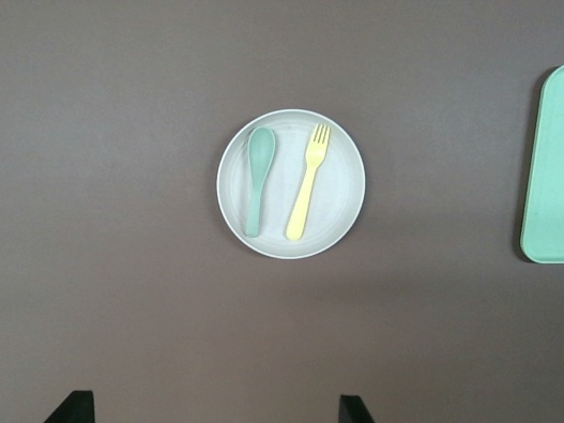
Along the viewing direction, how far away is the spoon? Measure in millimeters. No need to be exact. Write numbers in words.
Five hundred seventy-one millimetres.
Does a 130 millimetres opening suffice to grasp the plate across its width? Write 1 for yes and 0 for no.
0
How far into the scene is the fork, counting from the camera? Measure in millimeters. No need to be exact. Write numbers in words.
Five hundred seventy-four millimetres.
